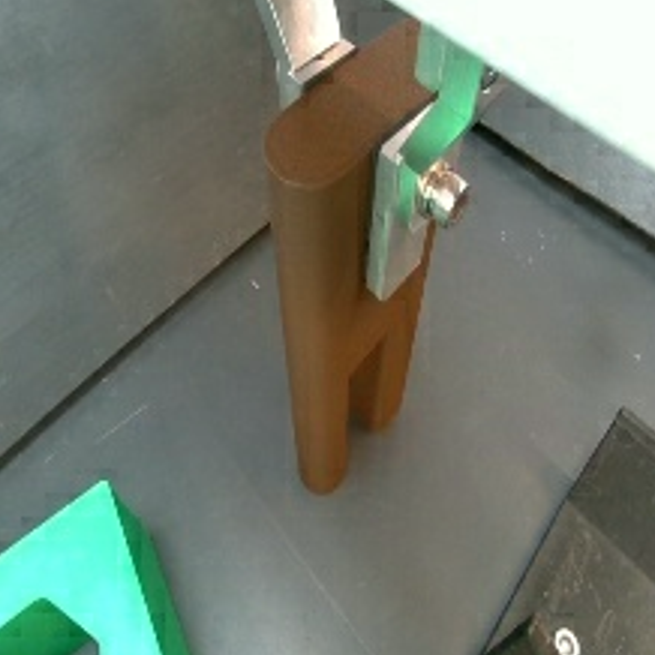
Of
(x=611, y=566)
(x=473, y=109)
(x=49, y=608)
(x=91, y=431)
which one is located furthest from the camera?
(x=91, y=431)

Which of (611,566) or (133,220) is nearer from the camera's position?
(611,566)

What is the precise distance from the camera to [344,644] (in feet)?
0.66

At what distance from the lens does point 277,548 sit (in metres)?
0.22

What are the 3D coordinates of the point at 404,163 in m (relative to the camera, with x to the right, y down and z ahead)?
(0.019, -0.030, 0.116)

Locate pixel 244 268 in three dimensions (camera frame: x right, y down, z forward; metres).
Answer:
(-0.052, -0.028, 0.296)

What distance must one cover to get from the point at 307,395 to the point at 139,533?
0.293 ft

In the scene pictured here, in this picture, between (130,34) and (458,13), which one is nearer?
(458,13)

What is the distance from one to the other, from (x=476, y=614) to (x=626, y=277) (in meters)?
0.18

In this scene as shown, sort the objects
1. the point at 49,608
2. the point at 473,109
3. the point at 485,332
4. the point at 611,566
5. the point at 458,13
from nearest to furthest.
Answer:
the point at 458,13
the point at 473,109
the point at 49,608
the point at 611,566
the point at 485,332

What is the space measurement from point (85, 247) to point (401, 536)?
197mm

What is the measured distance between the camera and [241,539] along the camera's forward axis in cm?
22.1

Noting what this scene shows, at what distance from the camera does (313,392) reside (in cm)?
17.8

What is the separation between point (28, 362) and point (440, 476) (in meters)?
0.21

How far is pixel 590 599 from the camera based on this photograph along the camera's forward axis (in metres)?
0.20

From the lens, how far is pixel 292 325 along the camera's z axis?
15.6 cm

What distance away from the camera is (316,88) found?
13.2 centimetres

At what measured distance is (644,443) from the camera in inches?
7.90

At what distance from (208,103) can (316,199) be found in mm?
192

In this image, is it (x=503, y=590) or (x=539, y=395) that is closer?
(x=503, y=590)

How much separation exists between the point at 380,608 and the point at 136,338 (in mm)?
171

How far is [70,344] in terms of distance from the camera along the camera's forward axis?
0.25 meters

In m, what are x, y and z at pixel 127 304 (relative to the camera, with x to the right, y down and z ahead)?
(-0.112, -0.010, 0.262)
